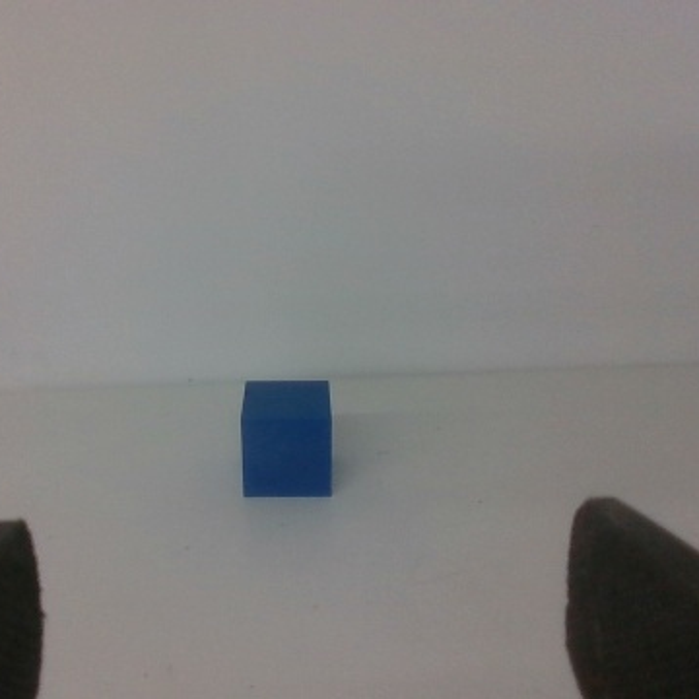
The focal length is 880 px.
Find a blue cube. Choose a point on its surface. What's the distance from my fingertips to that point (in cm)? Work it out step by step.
Where the fingertips would meet: at (309, 578), depth ≈ 11.9 cm
Blue cube: at (286, 437), depth ≈ 48.6 cm
Forward = object depth - fingertip depth = 48.6 - 11.9 = 36.7 cm
Right of the fingertips ≈ -0.1 cm
Down from the fingertips ≈ 1.8 cm
Total distance = √(forward² + right² + down²) = √(36.7² + (-0.1)² + 1.8²) = 36.7 cm
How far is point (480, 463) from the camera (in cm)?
53.7
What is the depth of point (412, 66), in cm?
56.5
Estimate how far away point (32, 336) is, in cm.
63.1
